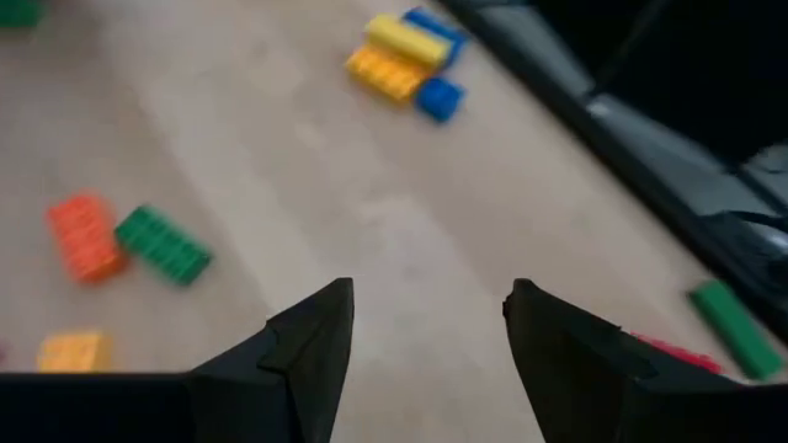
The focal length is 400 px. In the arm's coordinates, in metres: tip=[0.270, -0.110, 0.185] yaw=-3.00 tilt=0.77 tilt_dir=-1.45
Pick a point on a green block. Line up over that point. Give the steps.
Green block: pixel (152, 238)
Spot straight below the gripper: (402, 359)
Offset right in the image ~ -0.182 m
Offset up in the image ~ 0.079 m
Image right, in the arm's axes = (cos(yaw), sin(yaw)) = (cos(-3.00), sin(-3.00)) = (-0.990, -0.141)
Image up, in the arm's axes = (-sin(yaw), cos(yaw)) = (0.141, -0.990)
Move = offset right * image right + offset up * image up = -0.182 * (-0.990, -0.141) + 0.079 * (0.141, -0.990) = (0.191, -0.053) m
New position = tip + move = (0.270, -0.110) + (0.191, -0.053) = (0.461, -0.163) m
Length of the move = sqrt(0.191**2 + (-0.053)**2) = 0.198 m
Lined up before the move (within 0.02 m)? 0.198 >= 0.02, so no
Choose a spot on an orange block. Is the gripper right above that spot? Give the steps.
Orange block: pixel (80, 217)
Spot straight below the gripper: (402, 359)
Offset right in the image ~ -0.235 m
Offset up in the image ~ 0.093 m
Image right, in the arm's axes = (cos(yaw), sin(yaw)) = (cos(-3.00), sin(-3.00)) = (-0.990, -0.141)
Image up, in the arm's axes = (-sin(yaw), cos(yaw)) = (0.141, -0.990)
Move = offset right * image right + offset up * image up = -0.235 * (-0.990, -0.141) + 0.093 * (0.141, -0.990) = (0.246, -0.059) m
New position = tip + move = (0.270, -0.110) + (0.246, -0.059) = (0.516, -0.169) m
Length of the move = sqrt(0.246**2 + (-0.059)**2) = 0.253 m
Lined up (within 0.02 m)? 0.253 >= 0.02, so no
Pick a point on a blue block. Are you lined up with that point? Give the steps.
Blue block: pixel (438, 97)
Spot straight below the gripper: (402, 359)
Offset right in the image ~ 0.032 m
Offset up in the image ~ 0.217 m
Image right, in the arm's axes = (cos(yaw), sin(yaw)) = (cos(-3.00), sin(-3.00)) = (-0.990, -0.141)
Image up, in the arm's axes = (-sin(yaw), cos(yaw)) = (0.141, -0.990)
Move = offset right * image right + offset up * image up = 0.032 * (-0.990, -0.141) + 0.217 * (0.141, -0.990) = (-0.001, -0.219) m
New position = tip + move = (0.270, -0.110) + (-0.001, -0.219) = (0.269, -0.329) m
Length of the move = sqrt((-0.001)**2 + (-0.219)**2) = 0.219 m
Lined up (within 0.02 m)? 0.219 >= 0.02, so no
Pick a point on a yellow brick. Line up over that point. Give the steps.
Yellow brick: pixel (392, 35)
Spot straight below the gripper: (402, 359)
Offset right in the image ~ -0.010 m
Offset up in the image ~ 0.267 m
Image right, in the arm's axes = (cos(yaw), sin(yaw)) = (cos(-3.00), sin(-3.00)) = (-0.990, -0.141)
Image up, in the arm's axes = (-sin(yaw), cos(yaw)) = (0.141, -0.990)
Move = offset right * image right + offset up * image up = -0.010 * (-0.990, -0.141) + 0.267 * (0.141, -0.990) = (0.048, -0.263) m
New position = tip + move = (0.270, -0.110) + (0.048, -0.263) = (0.318, -0.373) m
Length of the move = sqrt(0.048**2 + (-0.263)**2) = 0.267 m
Lined up before the move (within 0.02 m)? 0.267 >= 0.02, so no
